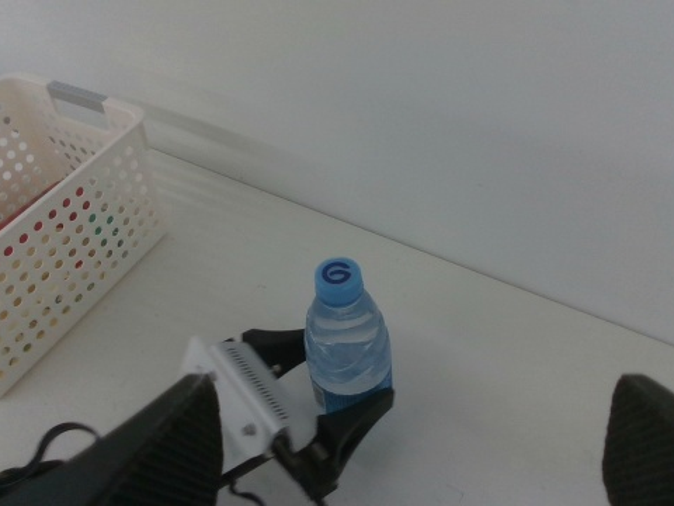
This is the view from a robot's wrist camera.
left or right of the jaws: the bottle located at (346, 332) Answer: left
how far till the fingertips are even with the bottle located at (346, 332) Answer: 280 mm
